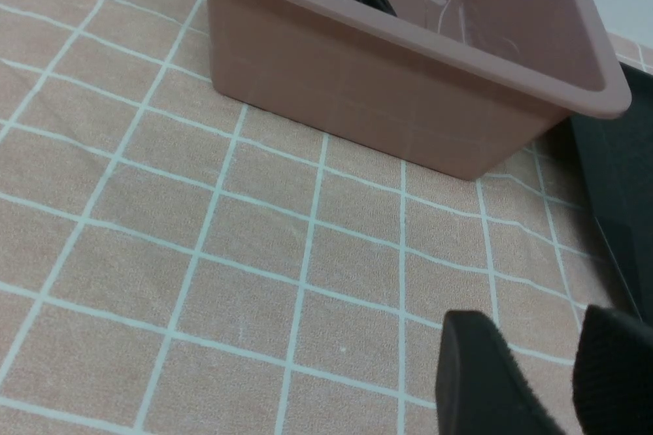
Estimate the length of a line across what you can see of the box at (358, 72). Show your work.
Actual span: about 20.8 cm
Edge pixels: (211, 72), (621, 72)
Span in the image = 621 - 211 = 410 px
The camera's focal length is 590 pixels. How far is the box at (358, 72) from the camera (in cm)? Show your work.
Distance from the camera = focal length * actual span / span in the image = 590 * 20.8 / 410 = 29.9 cm
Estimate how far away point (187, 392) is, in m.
0.208
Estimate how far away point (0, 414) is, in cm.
18.5
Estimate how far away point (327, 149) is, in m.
0.319
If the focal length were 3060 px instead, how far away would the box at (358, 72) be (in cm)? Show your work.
Distance from the camera = focal length * actual span / span in the image = 3060 * 20.8 / 410 = 155.2 cm
